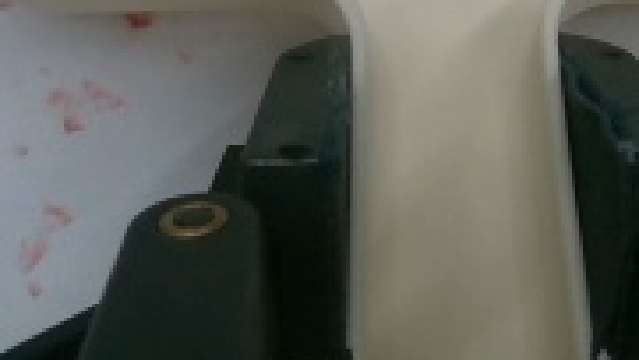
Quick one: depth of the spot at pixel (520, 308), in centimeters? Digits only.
9.4

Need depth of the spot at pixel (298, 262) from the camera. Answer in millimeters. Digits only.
74

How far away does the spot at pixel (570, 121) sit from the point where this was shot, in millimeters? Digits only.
85

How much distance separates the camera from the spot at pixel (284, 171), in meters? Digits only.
0.071

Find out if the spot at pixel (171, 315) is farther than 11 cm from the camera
nope

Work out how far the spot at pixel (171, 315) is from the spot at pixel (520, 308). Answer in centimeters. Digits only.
5.1

